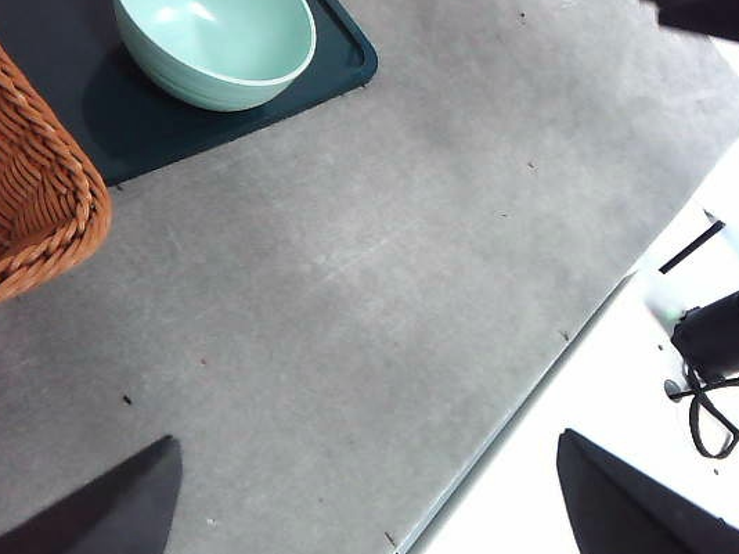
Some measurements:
Estimate the distance from the camera to point [78, 441]. Report lengths in cm. Approx. 29.2cm
Can you tell how far point [410, 316] is from the camera, in cm? Approx. 41.7cm
Tell me the distance from the camera to point [318, 378]. Report lengths in cm. Approx. 36.6cm
Please tell me the depth of point [570, 71] as seen from the camera. Report lengths in cm. Approx. 65.2cm
Measured from the camera, is point [664, 231] farther than point [307, 269]? Yes
distance camera point [152, 186]
Report lengths in cm. Approx. 36.8cm
